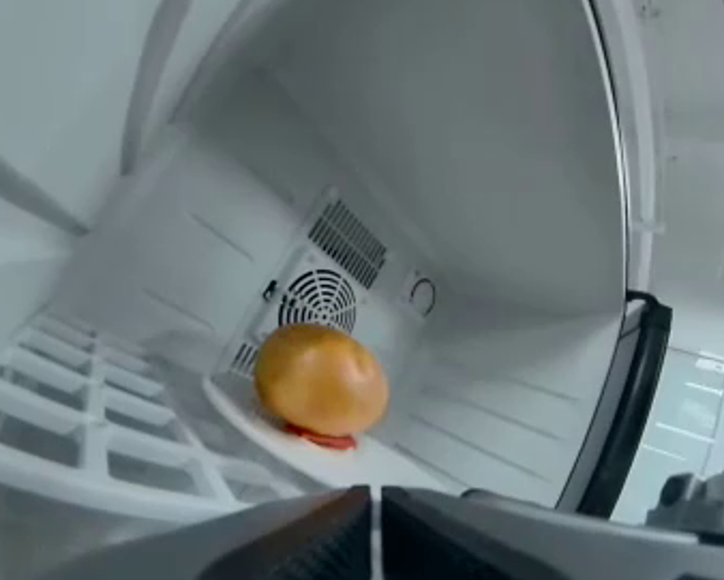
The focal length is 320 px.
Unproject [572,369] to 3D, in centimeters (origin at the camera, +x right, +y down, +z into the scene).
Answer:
(21.3, 7.6, 28.1)

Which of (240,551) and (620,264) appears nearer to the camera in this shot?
(240,551)

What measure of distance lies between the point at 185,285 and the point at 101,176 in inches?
4.98

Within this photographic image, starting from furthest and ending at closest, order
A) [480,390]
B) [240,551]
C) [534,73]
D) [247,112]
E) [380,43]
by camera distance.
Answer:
[480,390], [247,112], [380,43], [534,73], [240,551]

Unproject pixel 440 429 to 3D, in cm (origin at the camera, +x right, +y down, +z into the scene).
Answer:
(8.7, 15.6, 33.5)

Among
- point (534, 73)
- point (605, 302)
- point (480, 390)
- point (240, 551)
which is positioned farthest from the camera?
point (480, 390)

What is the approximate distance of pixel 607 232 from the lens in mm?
211

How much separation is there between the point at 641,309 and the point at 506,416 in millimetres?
190

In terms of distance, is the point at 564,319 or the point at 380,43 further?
the point at 564,319

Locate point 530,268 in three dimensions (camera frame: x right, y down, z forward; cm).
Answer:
(16.7, -2.4, 30.0)

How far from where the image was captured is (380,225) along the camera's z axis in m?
0.33

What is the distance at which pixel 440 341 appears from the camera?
1.300 ft

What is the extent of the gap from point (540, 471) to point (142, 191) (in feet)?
1.29

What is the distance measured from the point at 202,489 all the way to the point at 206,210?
19.1cm

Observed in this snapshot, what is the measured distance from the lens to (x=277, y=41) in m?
0.20

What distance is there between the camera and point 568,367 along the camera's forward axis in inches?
11.22

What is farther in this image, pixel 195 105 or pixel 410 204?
pixel 410 204

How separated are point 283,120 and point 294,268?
120 mm

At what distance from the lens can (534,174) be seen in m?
0.21

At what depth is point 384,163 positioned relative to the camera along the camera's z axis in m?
0.27

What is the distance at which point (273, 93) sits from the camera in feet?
0.77

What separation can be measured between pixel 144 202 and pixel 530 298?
369mm

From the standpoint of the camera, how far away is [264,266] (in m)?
0.25
